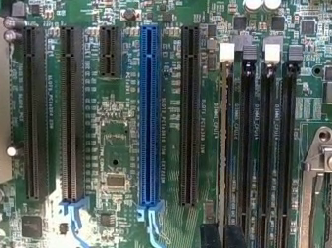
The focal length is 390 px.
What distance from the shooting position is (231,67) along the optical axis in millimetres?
187

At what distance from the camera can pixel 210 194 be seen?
198mm

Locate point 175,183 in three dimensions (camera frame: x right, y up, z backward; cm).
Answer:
(0.5, -3.1, -20.1)

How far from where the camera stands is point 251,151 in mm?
192

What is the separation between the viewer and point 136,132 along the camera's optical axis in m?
0.20

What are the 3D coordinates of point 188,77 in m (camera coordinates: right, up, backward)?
(0.011, 0.023, -0.190)

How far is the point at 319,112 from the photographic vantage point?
0.19 m

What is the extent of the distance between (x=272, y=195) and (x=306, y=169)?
22 mm

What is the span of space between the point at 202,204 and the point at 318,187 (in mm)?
60

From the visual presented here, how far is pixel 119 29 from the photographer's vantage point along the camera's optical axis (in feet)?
0.63

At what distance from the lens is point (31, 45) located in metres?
0.20

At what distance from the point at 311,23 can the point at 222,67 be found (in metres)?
0.05

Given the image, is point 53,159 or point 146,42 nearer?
point 146,42

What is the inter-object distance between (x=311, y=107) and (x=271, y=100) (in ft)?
0.07

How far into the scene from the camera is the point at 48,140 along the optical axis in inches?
8.16

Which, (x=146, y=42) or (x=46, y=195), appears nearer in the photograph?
(x=146, y=42)
